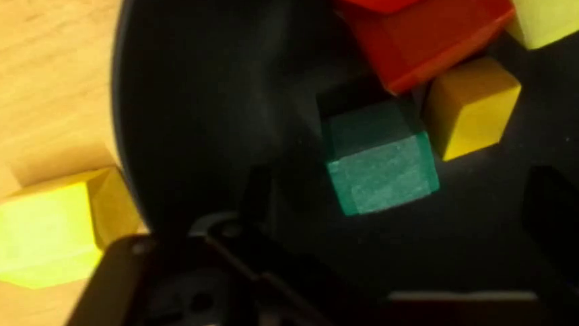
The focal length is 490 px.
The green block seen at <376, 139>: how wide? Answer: 32 mm
